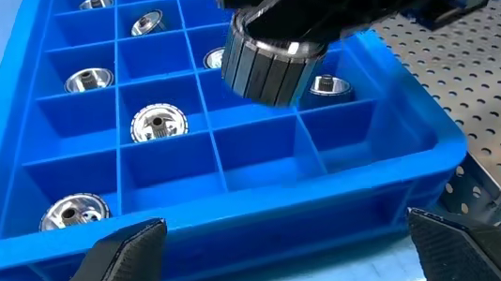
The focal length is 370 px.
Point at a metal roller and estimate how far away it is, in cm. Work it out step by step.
Pixel: (271, 74)
Endpoints: (225, 47), (310, 81)
Size in the image = sqrt((310 - 225)^2 + (81 - 47)^2) = 92 px
Real size ≈ 3.1 cm
Depth = focal length * real size / size in the image = 370 * 3.1 / 92 = 12.5 cm
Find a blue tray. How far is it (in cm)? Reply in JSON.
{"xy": [321, 192], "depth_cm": 15.2}
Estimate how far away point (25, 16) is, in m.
0.240
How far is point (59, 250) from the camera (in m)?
0.138
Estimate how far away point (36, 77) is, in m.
0.221
